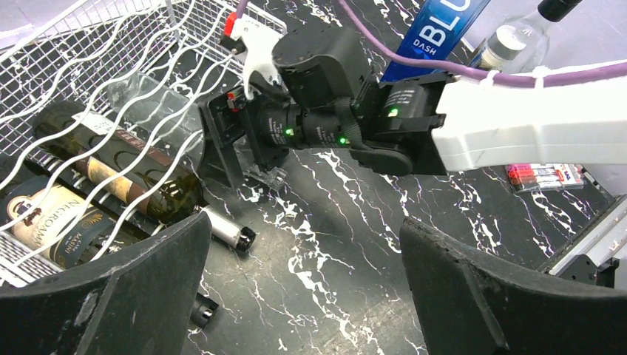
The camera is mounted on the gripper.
Left/right direction to push the blue bottle seen at (447, 16) to the dark bottle seen at (168, 206): left.
Toward the dark bottle seen at (168, 206), the blue bottle seen at (447, 16) must move in the image in this vertical direction: down.
